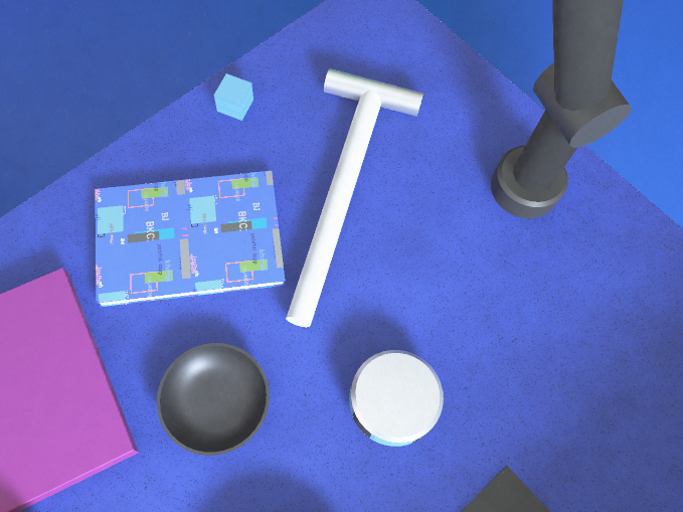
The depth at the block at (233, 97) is 74 cm.
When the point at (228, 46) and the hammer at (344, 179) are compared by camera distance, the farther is the point at (228, 46).
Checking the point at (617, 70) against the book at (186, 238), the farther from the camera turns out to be the point at (617, 70).
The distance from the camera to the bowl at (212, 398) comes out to 64 cm.
